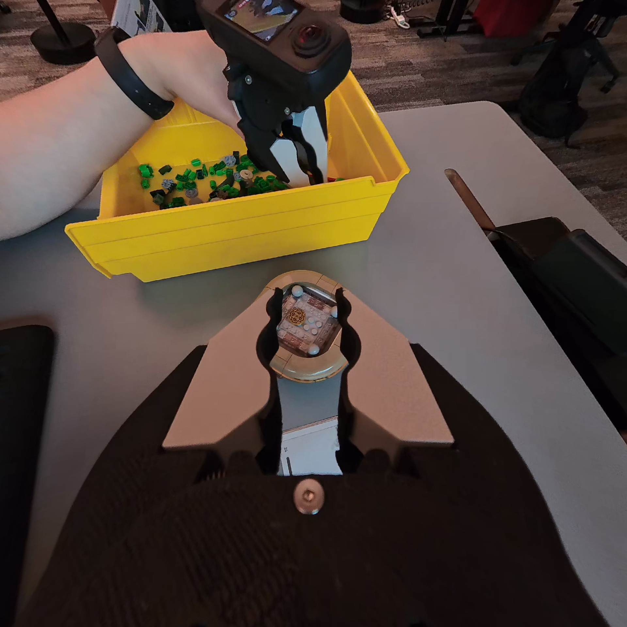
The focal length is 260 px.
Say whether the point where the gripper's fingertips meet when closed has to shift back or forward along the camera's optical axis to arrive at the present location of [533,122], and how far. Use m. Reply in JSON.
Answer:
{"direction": "forward", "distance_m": 1.453}

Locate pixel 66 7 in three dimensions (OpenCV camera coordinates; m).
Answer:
(-1.923, -2.378, 2.045)

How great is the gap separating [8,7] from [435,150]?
3541 mm

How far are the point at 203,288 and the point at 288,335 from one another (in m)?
0.13

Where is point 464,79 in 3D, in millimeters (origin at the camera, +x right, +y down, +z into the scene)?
(1082, -1678, 1884)

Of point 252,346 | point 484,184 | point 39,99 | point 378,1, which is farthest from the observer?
point 378,1

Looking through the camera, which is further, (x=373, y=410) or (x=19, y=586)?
(x=19, y=586)

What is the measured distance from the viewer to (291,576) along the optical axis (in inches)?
1.61

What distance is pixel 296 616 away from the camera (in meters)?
0.04

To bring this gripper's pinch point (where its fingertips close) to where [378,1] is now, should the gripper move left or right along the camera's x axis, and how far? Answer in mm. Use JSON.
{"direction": "right", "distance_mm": 539}

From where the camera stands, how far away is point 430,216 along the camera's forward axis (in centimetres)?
34.8

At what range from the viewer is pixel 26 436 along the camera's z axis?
0.21m

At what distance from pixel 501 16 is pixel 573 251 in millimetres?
3070

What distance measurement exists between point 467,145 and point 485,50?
2.69 meters

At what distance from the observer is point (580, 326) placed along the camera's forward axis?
287 millimetres

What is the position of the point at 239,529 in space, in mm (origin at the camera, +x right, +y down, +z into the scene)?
(-13, 38, 46)

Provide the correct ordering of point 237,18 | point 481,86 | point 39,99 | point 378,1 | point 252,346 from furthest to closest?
point 378,1 > point 481,86 > point 39,99 > point 237,18 > point 252,346

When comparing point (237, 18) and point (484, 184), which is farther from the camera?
point (484, 184)

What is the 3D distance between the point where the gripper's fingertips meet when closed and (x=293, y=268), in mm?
160

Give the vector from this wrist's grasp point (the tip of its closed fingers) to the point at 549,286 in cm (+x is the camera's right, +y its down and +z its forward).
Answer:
(27.1, -1.8, 14.8)

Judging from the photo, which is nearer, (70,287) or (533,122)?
(70,287)

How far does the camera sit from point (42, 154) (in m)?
0.25

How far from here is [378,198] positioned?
0.26 metres

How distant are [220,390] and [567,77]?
2322 mm

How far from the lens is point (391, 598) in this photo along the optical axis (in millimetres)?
39

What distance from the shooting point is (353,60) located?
1.93m

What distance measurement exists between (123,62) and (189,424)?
0.34m
